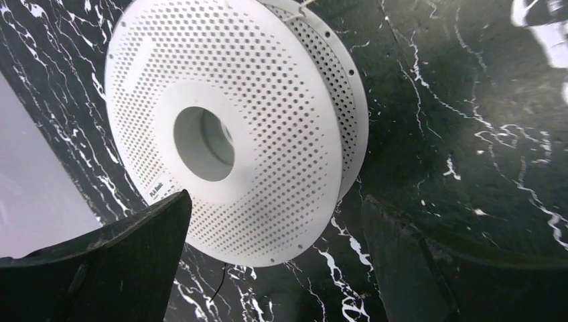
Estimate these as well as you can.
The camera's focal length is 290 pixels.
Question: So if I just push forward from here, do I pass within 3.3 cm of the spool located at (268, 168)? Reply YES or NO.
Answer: YES

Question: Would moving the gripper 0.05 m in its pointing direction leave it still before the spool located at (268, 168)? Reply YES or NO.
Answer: NO

